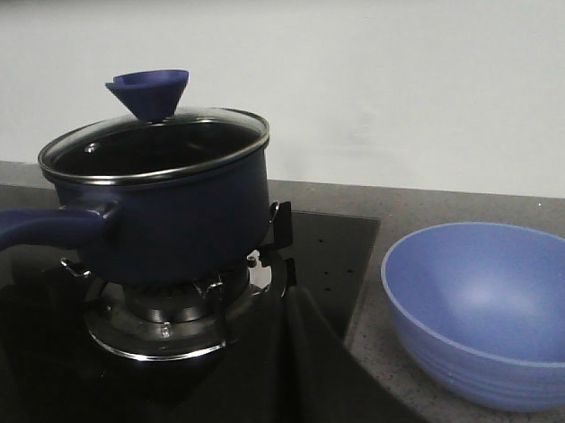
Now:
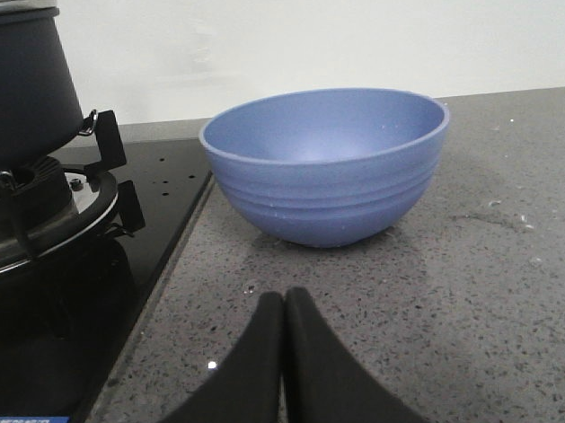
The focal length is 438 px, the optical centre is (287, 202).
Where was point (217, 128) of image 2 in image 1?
[393, 260]
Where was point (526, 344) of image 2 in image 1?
out of view
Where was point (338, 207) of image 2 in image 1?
[520, 400]
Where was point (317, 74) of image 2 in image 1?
[476, 159]
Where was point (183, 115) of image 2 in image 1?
[335, 180]
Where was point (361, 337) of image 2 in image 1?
out of view
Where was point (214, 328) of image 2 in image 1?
out of view
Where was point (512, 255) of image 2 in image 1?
out of view
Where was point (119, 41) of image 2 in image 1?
[290, 112]
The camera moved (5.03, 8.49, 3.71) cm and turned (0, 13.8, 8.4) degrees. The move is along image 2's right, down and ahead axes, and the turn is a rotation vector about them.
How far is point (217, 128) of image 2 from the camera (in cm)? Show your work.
In image 1: (393, 260)
Lens distortion: small
Corrected for the turn = (393, 260) rotated by (0, -13.8, -8.4) degrees = (293, 250)
Disparity in y = 250 - 128 = 122 px
Pixels from centre = 250 - 202 = 48 px
Depth = (focal length * move down - pixels from centre * move ahead) / disparity = (438 * 8.49 - 48 * 3.71) / 122 = (3718.62 - 178.08) / 122 = 3540.54 / 122 = 29.0 cm
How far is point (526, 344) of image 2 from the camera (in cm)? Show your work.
In image 1: out of view, so can't triangulate
Estimated depth: about 19.3 cm
